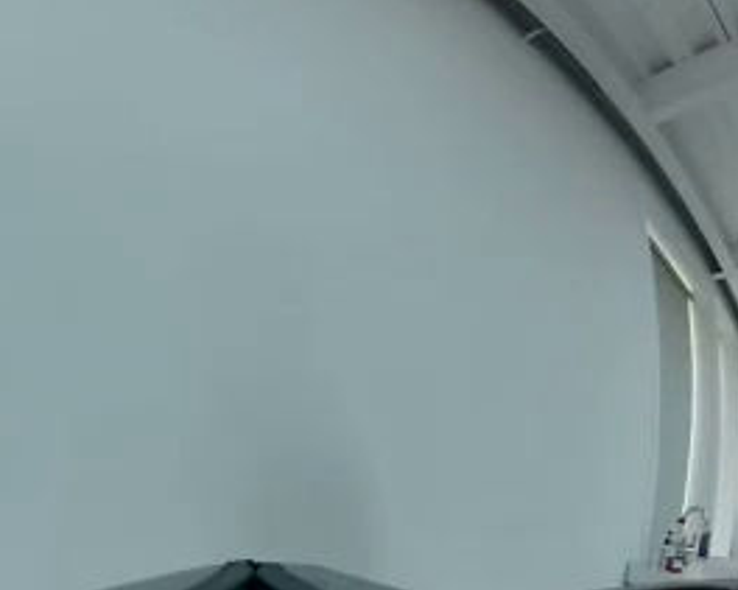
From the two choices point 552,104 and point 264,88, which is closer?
point 264,88

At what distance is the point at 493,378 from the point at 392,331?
30.9 centimetres

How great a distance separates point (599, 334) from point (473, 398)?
2.315 ft

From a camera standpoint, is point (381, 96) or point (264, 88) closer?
point (264, 88)

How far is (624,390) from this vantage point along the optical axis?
1.408 m

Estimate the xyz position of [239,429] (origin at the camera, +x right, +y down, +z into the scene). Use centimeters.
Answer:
(-18.3, 19.3, 56.1)

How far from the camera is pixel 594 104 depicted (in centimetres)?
193.0

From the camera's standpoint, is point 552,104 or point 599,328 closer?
point 599,328

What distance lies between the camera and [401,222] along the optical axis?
87.4cm

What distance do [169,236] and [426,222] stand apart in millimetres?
547

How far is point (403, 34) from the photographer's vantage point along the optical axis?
3.553ft

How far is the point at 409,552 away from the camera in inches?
27.67

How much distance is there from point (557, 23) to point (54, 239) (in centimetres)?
181.8

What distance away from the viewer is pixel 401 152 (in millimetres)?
933

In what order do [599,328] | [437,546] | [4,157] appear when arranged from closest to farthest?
[4,157] → [437,546] → [599,328]

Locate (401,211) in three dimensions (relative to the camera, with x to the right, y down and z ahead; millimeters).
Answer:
(68, -172, 882)

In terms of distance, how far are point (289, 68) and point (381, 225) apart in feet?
1.193

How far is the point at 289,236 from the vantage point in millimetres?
696

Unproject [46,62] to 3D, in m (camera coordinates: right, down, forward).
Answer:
(-0.468, -0.385, 0.495)

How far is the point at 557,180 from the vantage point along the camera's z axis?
4.599 feet

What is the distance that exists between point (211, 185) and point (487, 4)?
1491 mm

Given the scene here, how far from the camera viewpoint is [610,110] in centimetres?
199.9

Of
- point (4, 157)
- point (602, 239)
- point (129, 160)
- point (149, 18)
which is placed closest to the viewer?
point (4, 157)
